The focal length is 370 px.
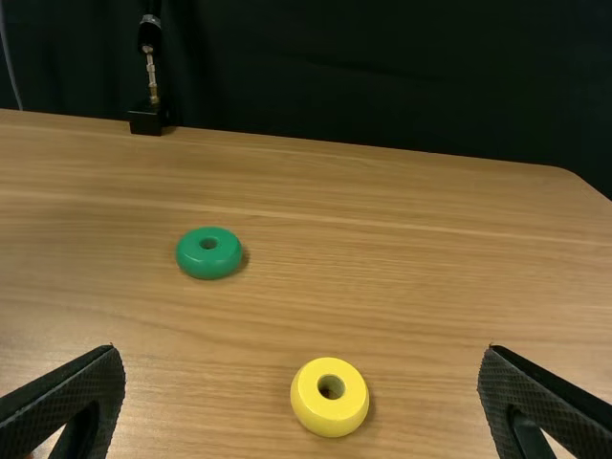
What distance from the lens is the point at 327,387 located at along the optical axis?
236mm

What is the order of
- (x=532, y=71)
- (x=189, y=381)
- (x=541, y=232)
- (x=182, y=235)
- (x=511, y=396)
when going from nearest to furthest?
(x=511, y=396) → (x=189, y=381) → (x=182, y=235) → (x=541, y=232) → (x=532, y=71)

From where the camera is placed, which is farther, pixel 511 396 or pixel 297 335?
pixel 297 335

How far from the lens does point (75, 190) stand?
0.415m

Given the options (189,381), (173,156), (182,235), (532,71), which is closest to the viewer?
(189,381)

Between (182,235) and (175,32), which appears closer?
(182,235)

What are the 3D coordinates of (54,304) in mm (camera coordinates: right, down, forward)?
(-189, 57, 282)

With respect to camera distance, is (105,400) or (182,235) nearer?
(105,400)

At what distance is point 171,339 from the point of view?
0.878 feet

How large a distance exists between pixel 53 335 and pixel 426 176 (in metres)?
0.476

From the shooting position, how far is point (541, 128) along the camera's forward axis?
67.3 centimetres

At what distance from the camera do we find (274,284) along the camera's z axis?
32.5 centimetres

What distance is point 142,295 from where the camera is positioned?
29.9 cm

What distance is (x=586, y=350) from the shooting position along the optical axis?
0.298 m

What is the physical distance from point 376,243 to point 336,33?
41.5 centimetres

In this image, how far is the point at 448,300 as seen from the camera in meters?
0.329

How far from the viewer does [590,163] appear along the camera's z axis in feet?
2.299

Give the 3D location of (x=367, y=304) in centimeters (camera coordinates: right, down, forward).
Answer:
(5.8, 6.3, 31.6)

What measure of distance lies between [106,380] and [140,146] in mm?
494

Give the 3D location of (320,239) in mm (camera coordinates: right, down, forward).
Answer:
(22, 9, 385)

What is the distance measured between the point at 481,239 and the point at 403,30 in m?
0.394

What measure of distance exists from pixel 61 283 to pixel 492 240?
16.90 inches
